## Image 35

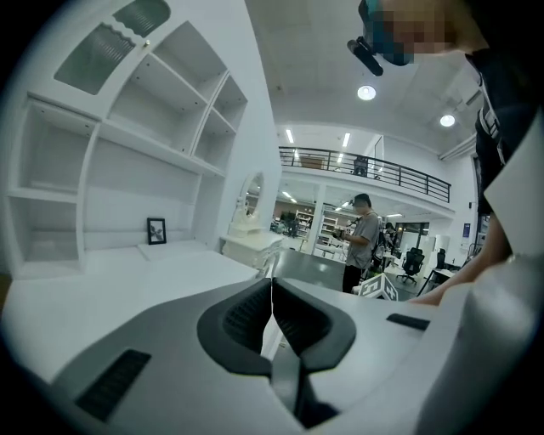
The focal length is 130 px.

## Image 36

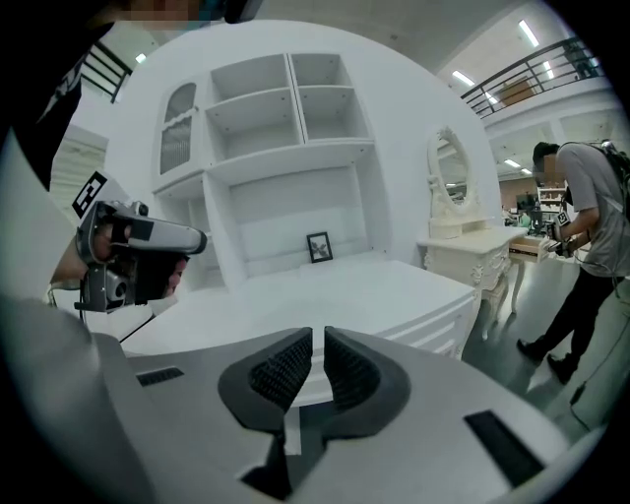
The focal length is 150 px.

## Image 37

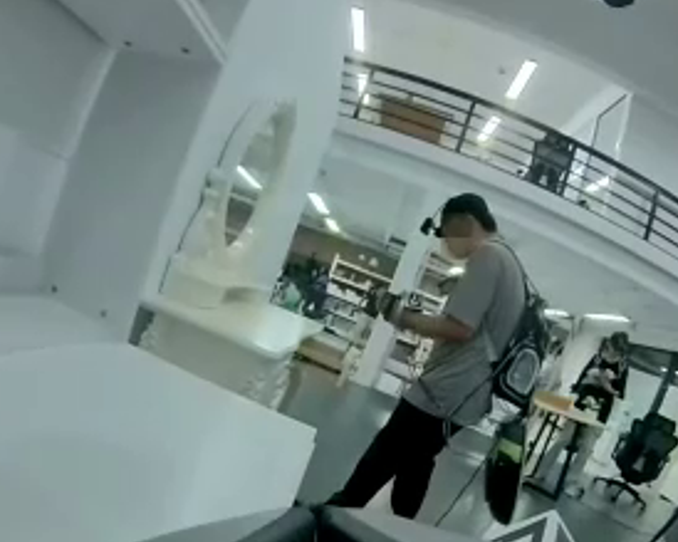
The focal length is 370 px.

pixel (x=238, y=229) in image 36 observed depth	778 mm
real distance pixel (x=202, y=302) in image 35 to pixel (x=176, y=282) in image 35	531 mm
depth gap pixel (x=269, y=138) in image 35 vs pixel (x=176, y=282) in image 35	1477 mm
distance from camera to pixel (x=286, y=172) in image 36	752 mm
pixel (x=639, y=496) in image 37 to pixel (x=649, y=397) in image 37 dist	2002 mm
